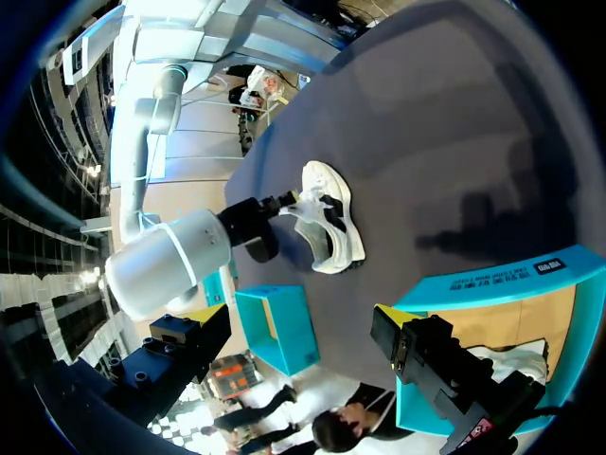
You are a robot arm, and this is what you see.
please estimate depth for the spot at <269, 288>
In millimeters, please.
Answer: 755 mm.
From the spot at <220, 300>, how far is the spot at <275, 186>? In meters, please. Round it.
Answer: 1.50 m.
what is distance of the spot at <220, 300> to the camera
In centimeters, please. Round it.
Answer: 177 cm.
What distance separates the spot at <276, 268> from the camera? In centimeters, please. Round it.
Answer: 80 cm.
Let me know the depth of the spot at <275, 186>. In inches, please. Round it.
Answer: 29 in.
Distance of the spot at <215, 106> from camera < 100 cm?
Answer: No.
